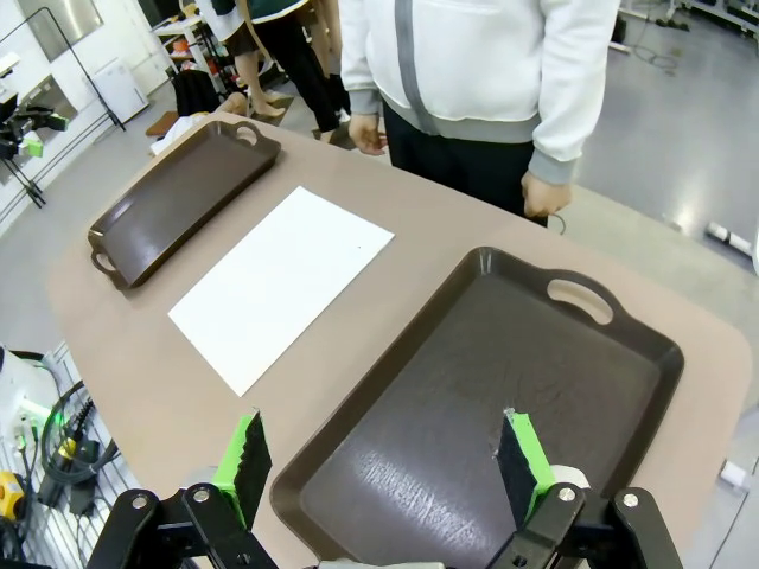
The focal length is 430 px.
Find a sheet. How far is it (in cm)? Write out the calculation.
Location: (282, 283)
Edges: (203, 356), (343, 209)
Apparent span = √((343 − 203)² + (356 − 209)²) = 203 px
Actual span ≈ 29.5 cm
Depth = focal length × actual span ÷ apparent span = 430 × 29.5 ÷ 203 = 62.5 cm
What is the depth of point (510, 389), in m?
0.428
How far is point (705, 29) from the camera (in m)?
2.520
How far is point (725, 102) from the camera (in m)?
1.928
